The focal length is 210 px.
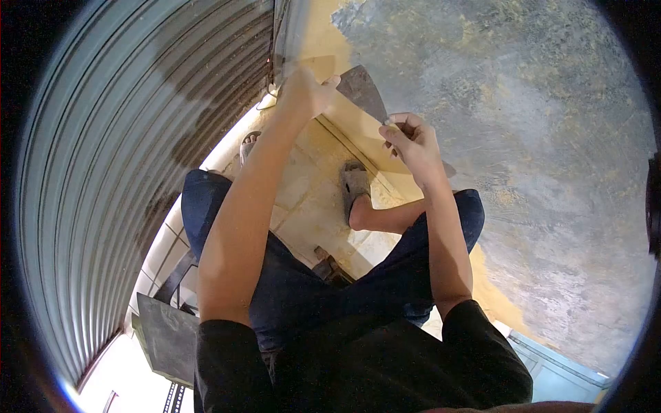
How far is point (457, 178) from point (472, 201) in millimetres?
113

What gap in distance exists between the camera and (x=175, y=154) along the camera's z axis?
47.1cm

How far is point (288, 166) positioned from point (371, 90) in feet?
1.663

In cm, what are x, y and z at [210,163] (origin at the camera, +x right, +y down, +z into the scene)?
(-47.5, -16.0, 66.9)

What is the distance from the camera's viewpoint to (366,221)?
0.767 m

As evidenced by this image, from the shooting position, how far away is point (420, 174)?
30.5 cm

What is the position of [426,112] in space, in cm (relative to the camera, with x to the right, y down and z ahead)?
(18.5, -20.1, 38.9)

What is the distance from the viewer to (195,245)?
21.9cm

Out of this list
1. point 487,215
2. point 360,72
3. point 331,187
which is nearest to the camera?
point 360,72

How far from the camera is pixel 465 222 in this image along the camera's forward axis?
38.8cm

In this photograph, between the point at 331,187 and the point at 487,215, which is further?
the point at 331,187

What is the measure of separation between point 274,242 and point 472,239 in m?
0.392

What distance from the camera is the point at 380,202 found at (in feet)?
2.977

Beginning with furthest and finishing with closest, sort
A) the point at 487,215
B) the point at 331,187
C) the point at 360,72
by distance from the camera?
1. the point at 331,187
2. the point at 487,215
3. the point at 360,72

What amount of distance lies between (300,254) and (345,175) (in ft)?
1.148

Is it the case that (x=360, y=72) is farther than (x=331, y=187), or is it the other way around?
(x=331, y=187)

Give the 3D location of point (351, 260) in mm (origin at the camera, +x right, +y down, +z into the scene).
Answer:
(52, 224, 868)

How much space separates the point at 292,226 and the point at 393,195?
0.437 meters

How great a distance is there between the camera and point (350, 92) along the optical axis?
1.098 feet

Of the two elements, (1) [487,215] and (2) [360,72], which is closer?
(2) [360,72]

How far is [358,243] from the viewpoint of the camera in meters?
0.879

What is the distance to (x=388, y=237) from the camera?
0.914 m

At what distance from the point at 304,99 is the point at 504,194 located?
46.4 centimetres
